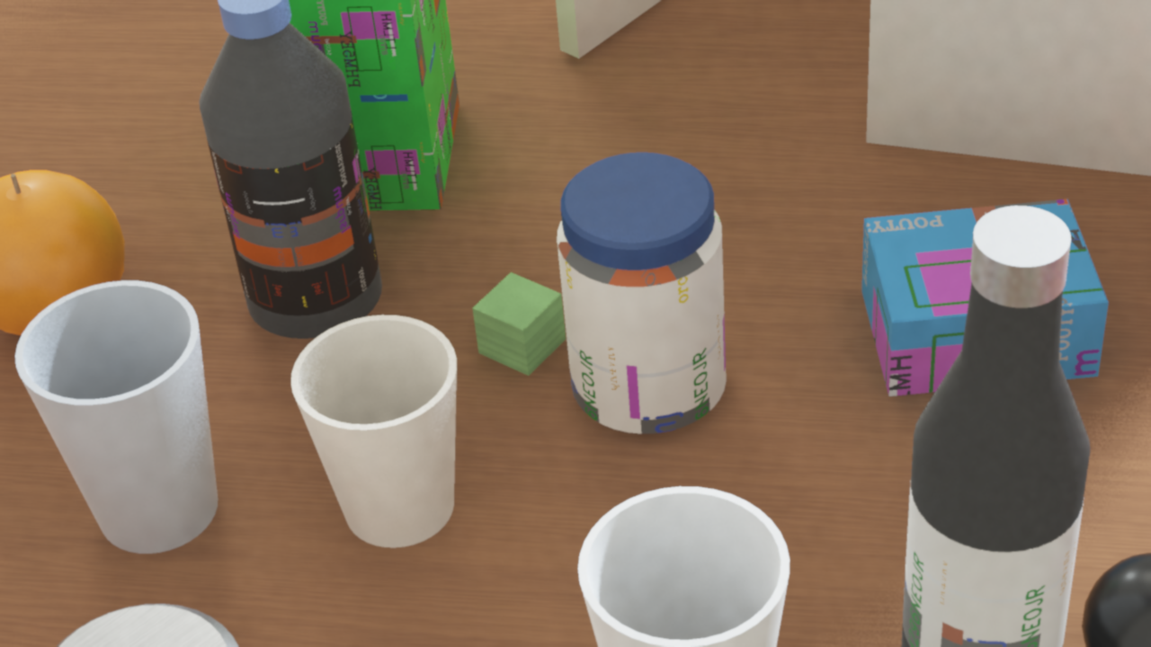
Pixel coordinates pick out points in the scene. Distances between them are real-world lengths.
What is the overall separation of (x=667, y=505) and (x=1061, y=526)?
0.472ft

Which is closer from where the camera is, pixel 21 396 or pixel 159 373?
pixel 159 373

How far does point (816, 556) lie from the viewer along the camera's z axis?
0.849m

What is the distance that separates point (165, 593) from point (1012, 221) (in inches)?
16.02

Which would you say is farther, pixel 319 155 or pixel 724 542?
pixel 319 155

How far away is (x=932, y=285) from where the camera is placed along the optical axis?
0.900 m

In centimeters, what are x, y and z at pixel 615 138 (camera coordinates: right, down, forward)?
(2.1, -9.8, 107.4)

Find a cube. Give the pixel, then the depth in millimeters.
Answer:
(519,323), 926 millimeters

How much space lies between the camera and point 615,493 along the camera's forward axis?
0.884 meters

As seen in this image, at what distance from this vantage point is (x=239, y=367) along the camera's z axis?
96.2 cm

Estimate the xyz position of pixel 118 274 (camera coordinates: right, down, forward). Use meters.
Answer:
(-0.219, -0.023, 0.972)

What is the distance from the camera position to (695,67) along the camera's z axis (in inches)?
43.95

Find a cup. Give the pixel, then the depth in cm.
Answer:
[392, 457], 82.3 cm

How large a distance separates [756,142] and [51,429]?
1.350 feet

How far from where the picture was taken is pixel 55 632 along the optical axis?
84.8 cm

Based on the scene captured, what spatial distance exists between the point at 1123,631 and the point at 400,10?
1.440ft

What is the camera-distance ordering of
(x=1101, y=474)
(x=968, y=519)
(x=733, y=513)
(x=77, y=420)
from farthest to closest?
(x=1101, y=474) > (x=77, y=420) > (x=733, y=513) > (x=968, y=519)

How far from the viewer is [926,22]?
0.997 meters

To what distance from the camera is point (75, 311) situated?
854mm
